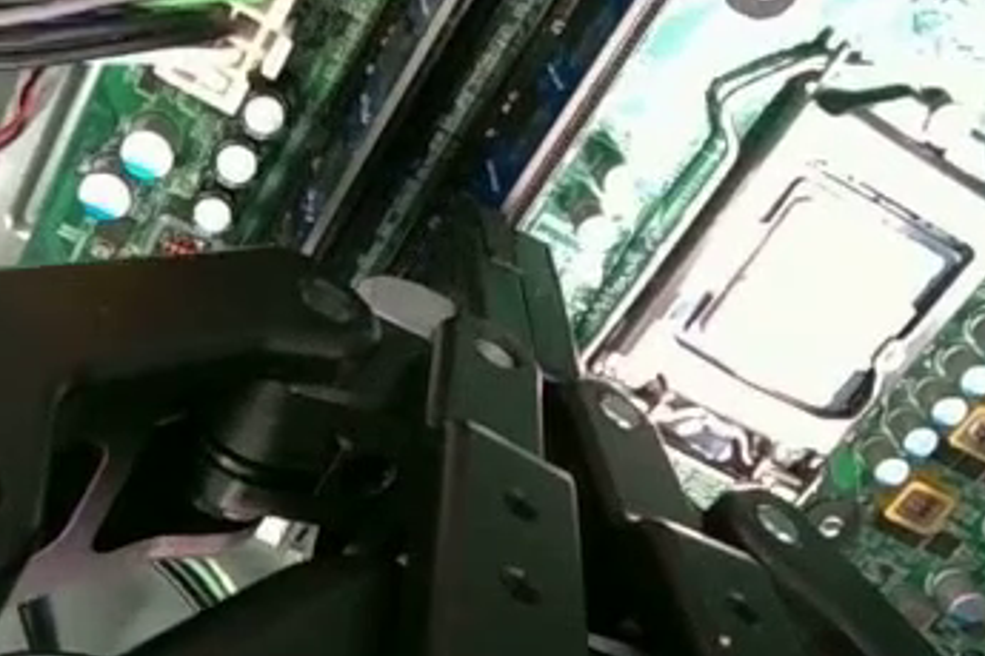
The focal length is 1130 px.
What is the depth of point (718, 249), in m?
0.183
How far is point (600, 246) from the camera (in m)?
0.185
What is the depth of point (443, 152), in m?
0.174
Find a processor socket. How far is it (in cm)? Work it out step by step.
Location: (846, 241)
Edges: (723, 417), (912, 145)
Size in pixels = sqrt((912 - 723)^2 + (417 - 145)^2) = 331 px
True size: about 5.4 cm
Distance = focal length * true size / size in pixels = 1130 * 5.4 / 331 = 18.4 cm
